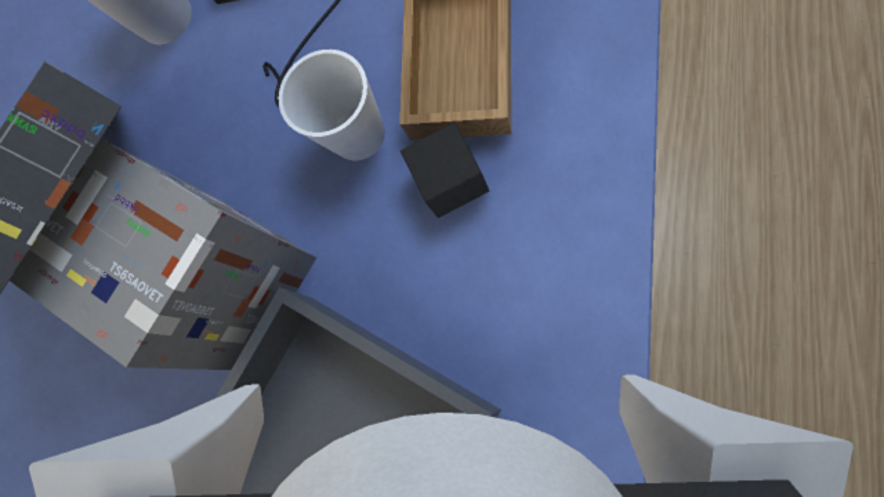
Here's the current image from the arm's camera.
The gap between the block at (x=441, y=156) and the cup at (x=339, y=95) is 0.031m.
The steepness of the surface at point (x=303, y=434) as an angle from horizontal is 0 deg.
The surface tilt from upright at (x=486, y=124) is 2 deg.
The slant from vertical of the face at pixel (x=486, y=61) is 90 deg.
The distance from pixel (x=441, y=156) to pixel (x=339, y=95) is 0.111m.
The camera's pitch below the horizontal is 73 deg.
